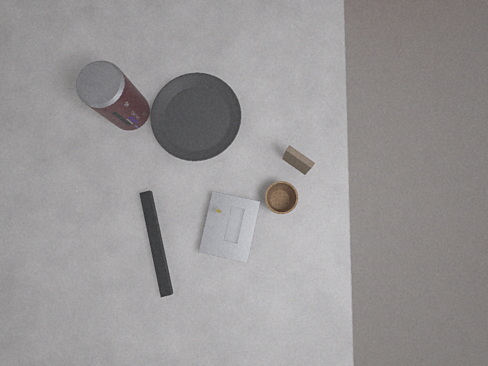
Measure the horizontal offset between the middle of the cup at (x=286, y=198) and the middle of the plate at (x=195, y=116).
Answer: Roughly 0.190 metres.
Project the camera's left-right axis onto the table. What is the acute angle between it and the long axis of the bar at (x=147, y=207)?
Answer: Roughly 76°.
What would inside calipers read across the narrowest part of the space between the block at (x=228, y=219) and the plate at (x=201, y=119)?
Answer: Roughly 0.052 metres.
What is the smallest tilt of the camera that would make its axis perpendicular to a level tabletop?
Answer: Roughly 7°.
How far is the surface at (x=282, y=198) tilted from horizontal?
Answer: Roughly 0°.
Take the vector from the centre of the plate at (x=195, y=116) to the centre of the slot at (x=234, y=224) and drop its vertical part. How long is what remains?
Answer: Roughly 0.186 metres.
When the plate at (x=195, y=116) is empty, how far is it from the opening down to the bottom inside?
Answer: Roughly 0.011 metres.
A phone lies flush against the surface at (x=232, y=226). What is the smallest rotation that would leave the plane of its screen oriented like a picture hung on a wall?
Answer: Roughly 90°.
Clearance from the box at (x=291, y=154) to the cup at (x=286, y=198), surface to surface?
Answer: Roughly 0.031 metres.
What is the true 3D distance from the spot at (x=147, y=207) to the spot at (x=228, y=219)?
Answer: Roughly 0.130 metres.
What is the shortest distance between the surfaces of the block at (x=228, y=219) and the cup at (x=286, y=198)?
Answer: Roughly 0.007 metres.
